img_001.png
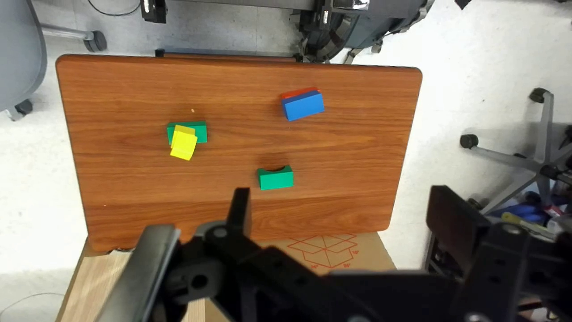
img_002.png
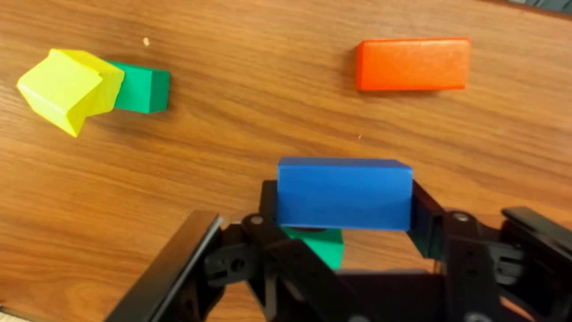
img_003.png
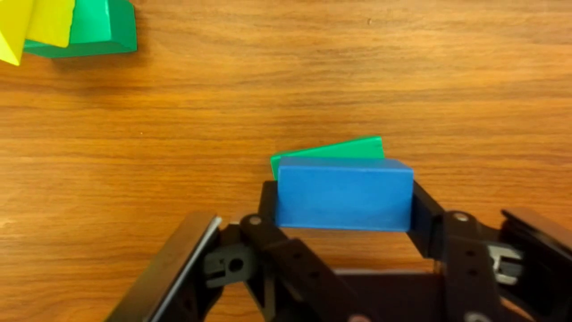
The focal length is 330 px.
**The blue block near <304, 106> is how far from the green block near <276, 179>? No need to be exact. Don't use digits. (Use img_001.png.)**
Fourteen centimetres.

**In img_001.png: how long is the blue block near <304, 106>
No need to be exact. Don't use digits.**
Seven centimetres.

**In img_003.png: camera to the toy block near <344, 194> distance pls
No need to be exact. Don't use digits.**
Fifteen centimetres.

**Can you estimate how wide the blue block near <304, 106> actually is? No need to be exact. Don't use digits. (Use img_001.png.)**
Four centimetres.

